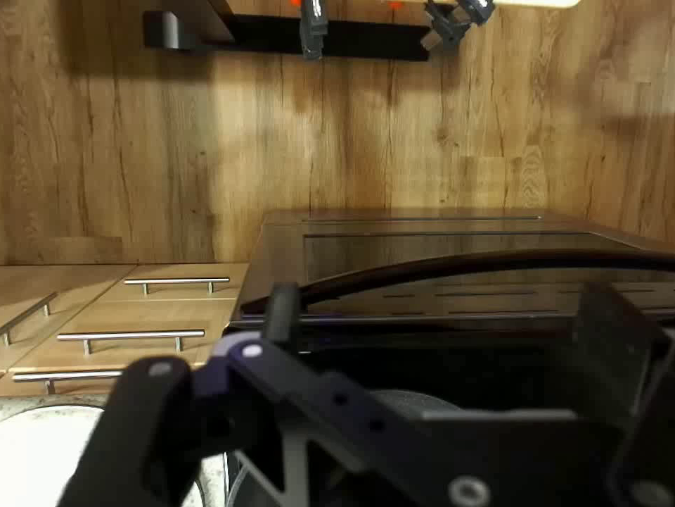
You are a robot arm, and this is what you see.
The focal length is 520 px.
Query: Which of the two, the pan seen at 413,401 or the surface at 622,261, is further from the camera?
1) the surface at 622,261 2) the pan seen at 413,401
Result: 1
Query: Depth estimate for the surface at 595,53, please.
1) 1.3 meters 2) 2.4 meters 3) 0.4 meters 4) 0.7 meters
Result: 1
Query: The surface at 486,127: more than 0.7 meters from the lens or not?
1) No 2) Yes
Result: 2
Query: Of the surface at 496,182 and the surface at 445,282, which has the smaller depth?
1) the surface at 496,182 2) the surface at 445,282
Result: 2
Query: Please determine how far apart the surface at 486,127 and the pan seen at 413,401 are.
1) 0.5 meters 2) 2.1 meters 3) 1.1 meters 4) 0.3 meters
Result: 3
